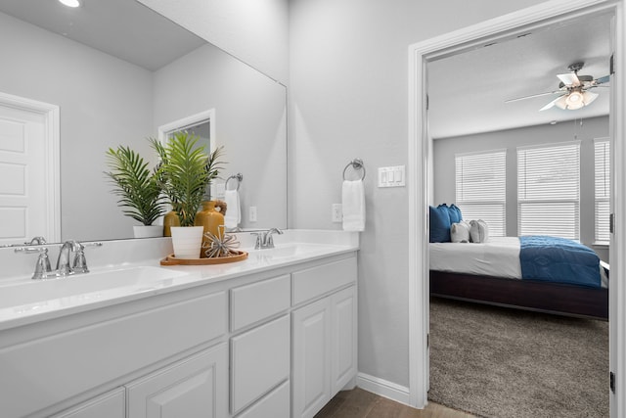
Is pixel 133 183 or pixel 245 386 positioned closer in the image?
pixel 245 386

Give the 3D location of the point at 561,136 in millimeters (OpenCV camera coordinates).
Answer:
(4005, -1165, 5098)

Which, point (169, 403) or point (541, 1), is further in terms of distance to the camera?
point (541, 1)

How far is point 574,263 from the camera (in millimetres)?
2963

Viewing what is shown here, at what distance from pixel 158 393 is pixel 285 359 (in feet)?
1.81

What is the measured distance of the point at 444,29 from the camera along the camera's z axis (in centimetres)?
166

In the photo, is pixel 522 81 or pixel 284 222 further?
pixel 522 81

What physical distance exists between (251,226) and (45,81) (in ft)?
3.80

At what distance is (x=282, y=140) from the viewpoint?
86.7 inches

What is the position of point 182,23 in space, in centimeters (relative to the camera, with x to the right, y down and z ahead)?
(-64, -91, 156)

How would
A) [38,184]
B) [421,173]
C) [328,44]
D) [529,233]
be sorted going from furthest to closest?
[529,233] > [328,44] > [421,173] > [38,184]

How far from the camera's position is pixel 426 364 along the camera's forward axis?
5.80 feet

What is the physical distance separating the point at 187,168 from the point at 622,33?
1882 mm

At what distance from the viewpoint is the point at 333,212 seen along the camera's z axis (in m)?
2.02

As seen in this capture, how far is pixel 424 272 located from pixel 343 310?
1.61 ft

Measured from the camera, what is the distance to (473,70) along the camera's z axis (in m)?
3.29

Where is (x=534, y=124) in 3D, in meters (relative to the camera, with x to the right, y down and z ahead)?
(3.68, -1.40, 5.26)

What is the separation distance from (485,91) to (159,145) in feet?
12.6

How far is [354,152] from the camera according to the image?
76.4 inches

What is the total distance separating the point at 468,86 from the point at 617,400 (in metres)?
3.28

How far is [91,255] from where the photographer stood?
3.93 ft

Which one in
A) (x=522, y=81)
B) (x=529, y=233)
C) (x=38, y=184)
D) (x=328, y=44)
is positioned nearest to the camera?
(x=38, y=184)

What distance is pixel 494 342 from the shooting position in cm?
254
